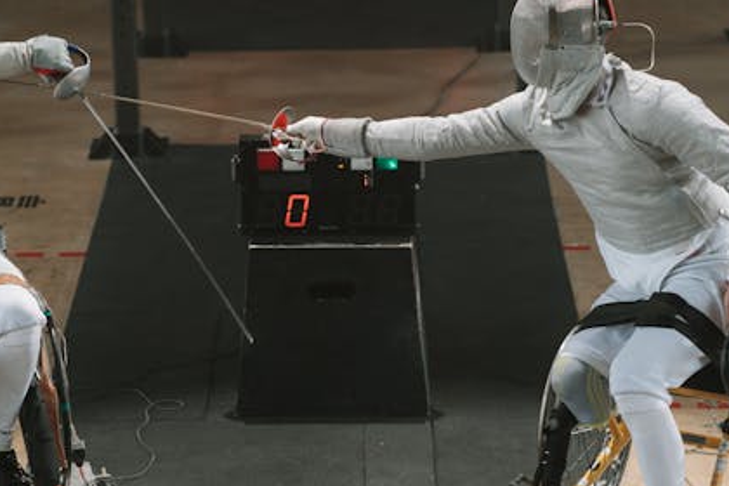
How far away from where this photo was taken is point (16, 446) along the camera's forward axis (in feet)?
22.6

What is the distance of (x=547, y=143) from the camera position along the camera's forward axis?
5640mm

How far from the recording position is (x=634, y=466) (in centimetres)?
668

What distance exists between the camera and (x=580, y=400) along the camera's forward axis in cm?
570

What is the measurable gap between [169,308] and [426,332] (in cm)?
107

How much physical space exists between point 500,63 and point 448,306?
3.26m

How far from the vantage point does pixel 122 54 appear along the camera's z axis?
943 centimetres

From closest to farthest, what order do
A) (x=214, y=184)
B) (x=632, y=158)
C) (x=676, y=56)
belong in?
1. (x=632, y=158)
2. (x=214, y=184)
3. (x=676, y=56)

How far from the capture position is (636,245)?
563 centimetres

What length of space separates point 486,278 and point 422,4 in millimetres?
4202

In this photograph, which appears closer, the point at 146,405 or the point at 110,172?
the point at 146,405

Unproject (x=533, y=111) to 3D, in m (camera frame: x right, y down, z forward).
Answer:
(0.50, -0.38, 5.65)

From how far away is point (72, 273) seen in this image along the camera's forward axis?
8.16 m

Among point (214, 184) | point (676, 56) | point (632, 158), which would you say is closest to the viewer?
point (632, 158)

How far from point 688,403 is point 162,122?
3.79m

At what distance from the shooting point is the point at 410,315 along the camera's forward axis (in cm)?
698

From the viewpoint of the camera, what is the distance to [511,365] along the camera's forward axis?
7398mm

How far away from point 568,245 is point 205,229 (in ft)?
5.25

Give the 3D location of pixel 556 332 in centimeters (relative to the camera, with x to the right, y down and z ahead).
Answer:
(76, 35, 766)

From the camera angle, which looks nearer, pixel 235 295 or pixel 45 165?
pixel 235 295

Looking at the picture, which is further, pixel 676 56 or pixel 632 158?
pixel 676 56

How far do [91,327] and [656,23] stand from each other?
5.08 meters

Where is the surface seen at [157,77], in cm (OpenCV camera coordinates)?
(-116, -92, 1068)
